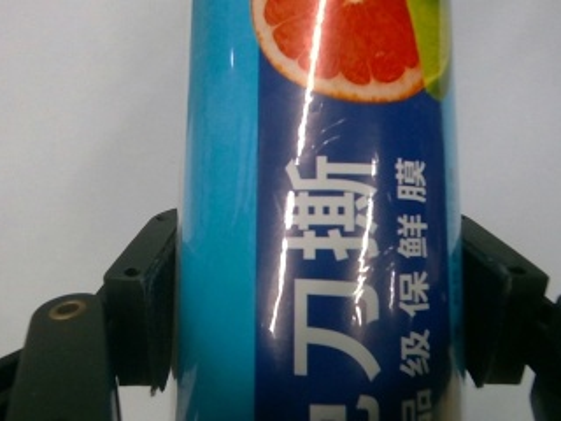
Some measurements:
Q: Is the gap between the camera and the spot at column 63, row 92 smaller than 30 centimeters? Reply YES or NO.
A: YES
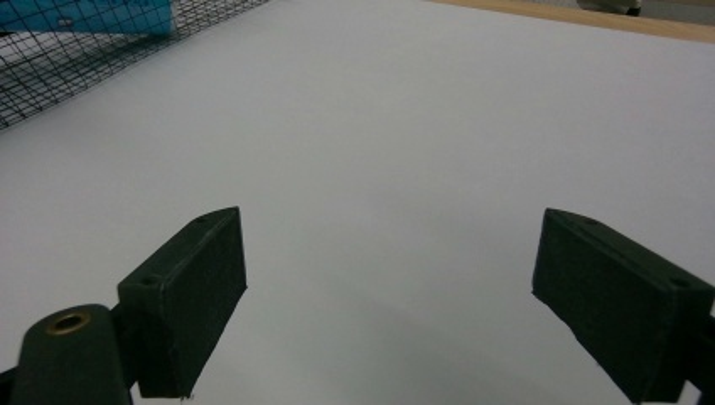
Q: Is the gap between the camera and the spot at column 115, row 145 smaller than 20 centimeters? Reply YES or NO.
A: NO
